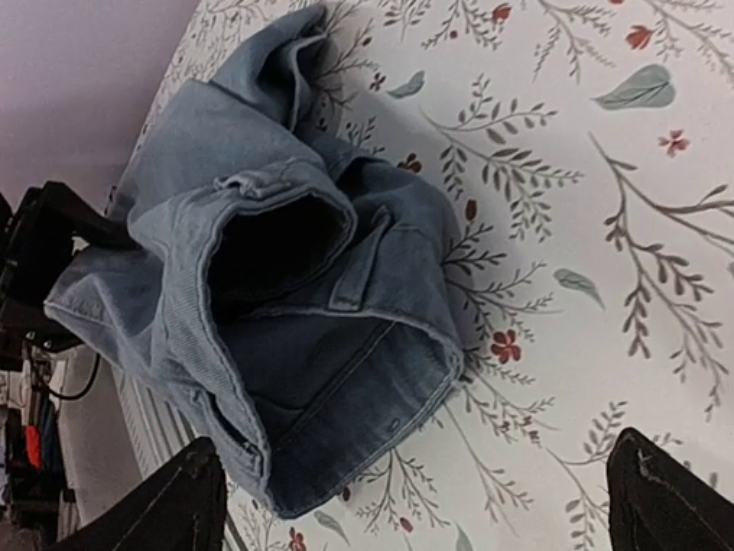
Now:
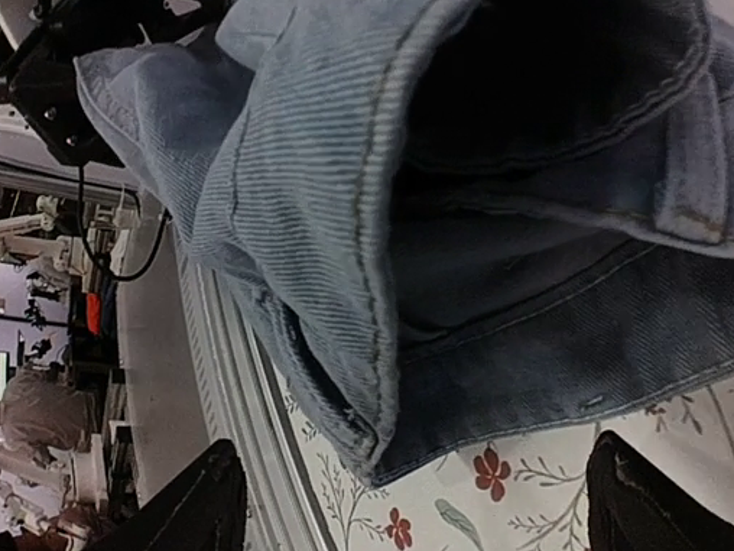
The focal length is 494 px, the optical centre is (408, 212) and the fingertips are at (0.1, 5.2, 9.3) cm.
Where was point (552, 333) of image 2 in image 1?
[356, 390]
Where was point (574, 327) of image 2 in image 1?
[365, 383]
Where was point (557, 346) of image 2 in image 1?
[362, 398]
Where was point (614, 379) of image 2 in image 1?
[398, 408]
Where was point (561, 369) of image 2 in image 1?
[369, 412]
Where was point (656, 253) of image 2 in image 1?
[393, 328]
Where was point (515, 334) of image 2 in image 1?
[338, 397]
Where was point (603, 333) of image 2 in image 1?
[381, 382]
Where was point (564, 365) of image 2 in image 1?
[370, 409]
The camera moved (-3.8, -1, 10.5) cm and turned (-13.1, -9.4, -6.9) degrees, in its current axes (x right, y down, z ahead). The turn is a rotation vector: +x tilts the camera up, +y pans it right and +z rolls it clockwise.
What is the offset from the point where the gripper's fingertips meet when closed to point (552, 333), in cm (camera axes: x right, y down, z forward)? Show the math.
In image 1: (356, 390)
Lens distortion: too large to triangulate
Depth ~ 13.5 cm
Right of the camera ~ 4.1 cm
Down from the camera ~ 3.5 cm
Offset = (right, down, depth) - fingertips = (4.1, 3.5, 13.5) - (0.1, 5.2, 9.3) = (4.0, -1.7, 4.2) cm
Between the fingers? no
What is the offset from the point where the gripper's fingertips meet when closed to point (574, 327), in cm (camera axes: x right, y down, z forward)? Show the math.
In image 1: (365, 383)
Lens distortion: too large to triangulate
Depth ~ 13.2 cm
Right of the camera ~ 4.7 cm
Down from the camera ~ 3.2 cm
Offset = (right, down, depth) - fingertips = (4.7, 3.2, 13.2) - (0.1, 5.2, 9.3) = (4.6, -2.0, 3.9) cm
Between the fingers? no
